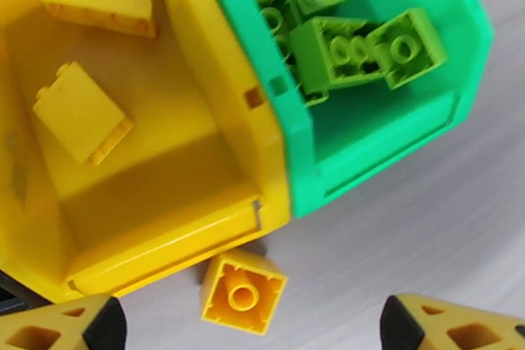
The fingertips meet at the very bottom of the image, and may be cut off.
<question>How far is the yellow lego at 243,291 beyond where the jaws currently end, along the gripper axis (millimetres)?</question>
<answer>60</answer>
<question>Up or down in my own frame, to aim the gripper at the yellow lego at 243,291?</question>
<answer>down</answer>
